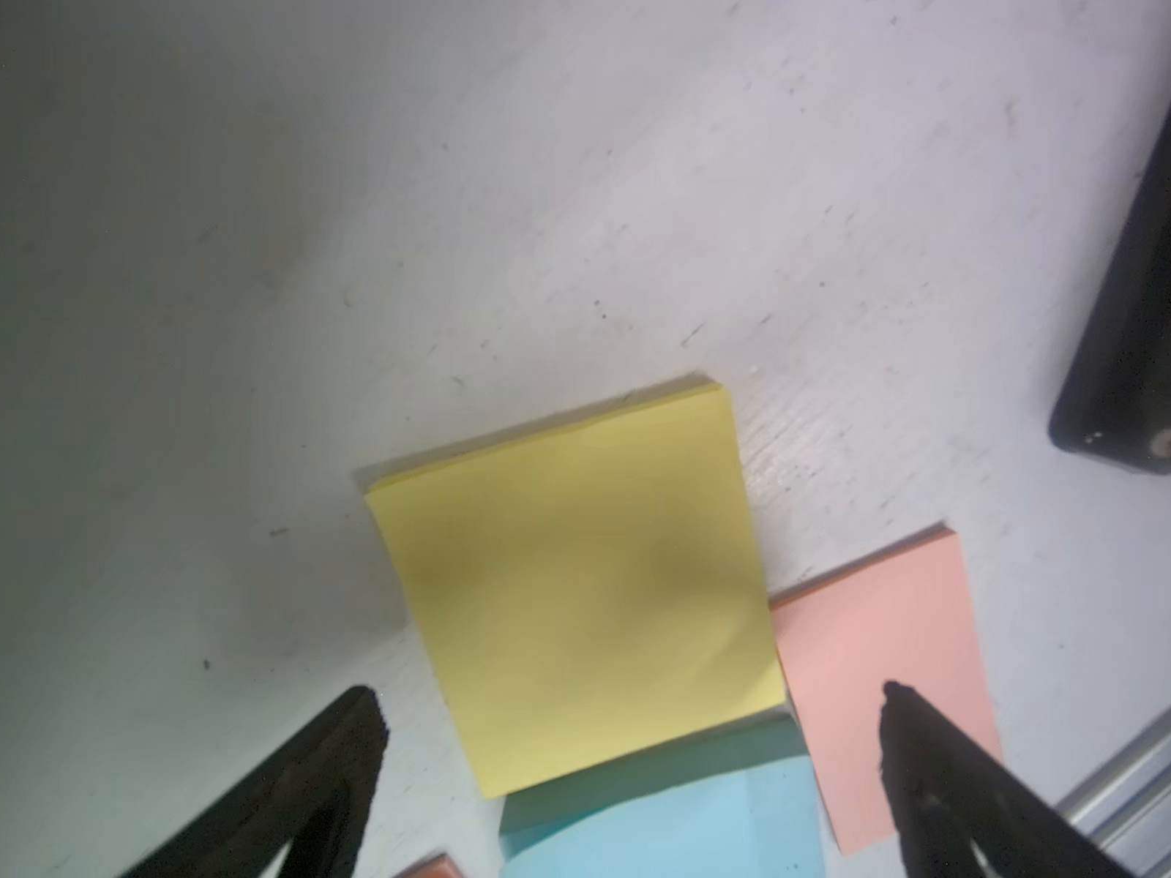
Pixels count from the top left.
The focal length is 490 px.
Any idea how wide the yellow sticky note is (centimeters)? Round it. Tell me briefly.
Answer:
About 8 cm, judging by the image.
